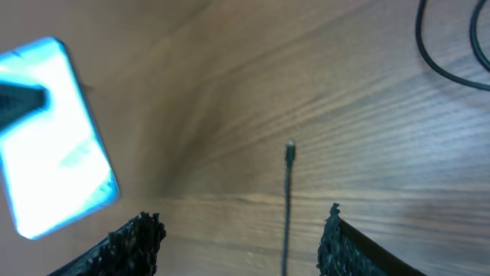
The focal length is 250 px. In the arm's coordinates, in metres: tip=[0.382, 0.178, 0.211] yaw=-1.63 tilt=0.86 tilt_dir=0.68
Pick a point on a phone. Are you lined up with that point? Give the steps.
Phone: at (60, 182)
Going straight down, the gripper lands at: (371, 197)
Offset right in the picture ~ -0.173 m
Offset up in the picture ~ 0.015 m
Picture right, in the arm's axes = (cos(yaw), sin(yaw)) = (cos(-1.63), sin(-1.63)) = (-0.059, -0.998)
Picture up, in the arm's axes = (-sin(yaw), cos(yaw)) = (0.998, -0.059)
Move = offset right * picture right + offset up * picture up = -0.173 * (-0.059, -0.998) + 0.015 * (0.998, -0.059) = (0.025, 0.172) m
New position = tip + move = (0.382, 0.178) + (0.025, 0.172) = (0.407, 0.350) m
Length of the move = sqrt(0.025**2 + 0.172**2) = 0.174 m
Lined up (within 0.02 m)? 0.174 >= 0.02, so no
